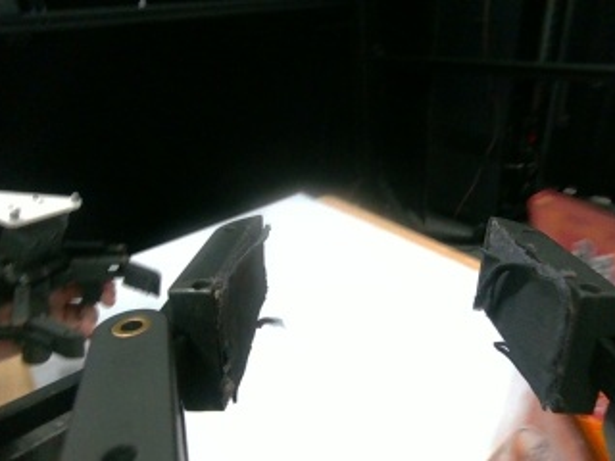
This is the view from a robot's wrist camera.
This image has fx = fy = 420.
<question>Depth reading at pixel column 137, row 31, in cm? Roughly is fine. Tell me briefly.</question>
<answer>Close to 113 cm.</answer>
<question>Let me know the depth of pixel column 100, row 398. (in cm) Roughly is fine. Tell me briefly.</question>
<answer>Roughly 5 cm.</answer>
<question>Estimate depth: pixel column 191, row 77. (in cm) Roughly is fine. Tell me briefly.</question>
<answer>126 cm.</answer>
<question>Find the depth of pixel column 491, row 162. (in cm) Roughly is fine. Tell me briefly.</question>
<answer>Maybe 161 cm.</answer>
